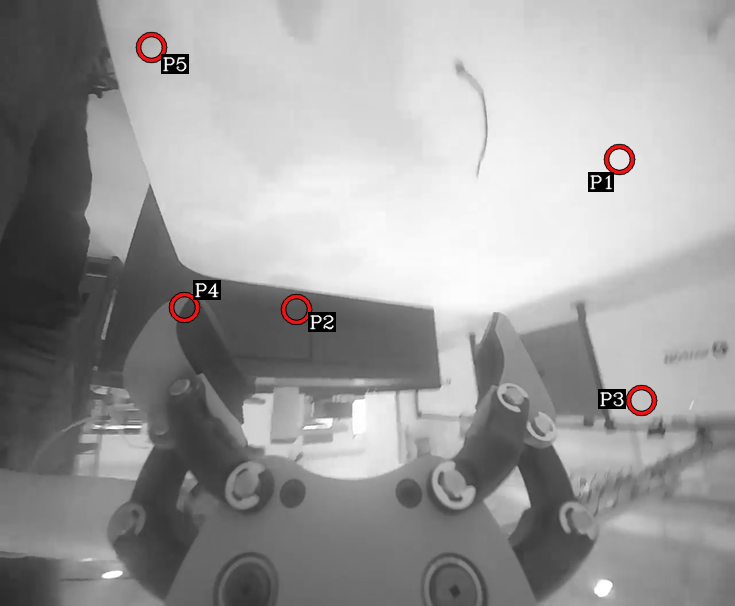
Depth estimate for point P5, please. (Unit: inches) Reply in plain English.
Point P5 is at a depth of 5.3 inches.
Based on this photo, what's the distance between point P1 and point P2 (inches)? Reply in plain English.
The actual distance between point P1 and point P2 is close to 18.2 inches.
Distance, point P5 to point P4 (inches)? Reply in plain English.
A string stretched from point P5 to point P4 would measure 6.0 inches.
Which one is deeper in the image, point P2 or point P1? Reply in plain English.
Comparing point P1 with point P2, the object at greater depth is point P2.
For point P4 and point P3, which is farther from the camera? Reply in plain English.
From the camera's viewpoint, the farther of point P4 and point P3 is point P3.
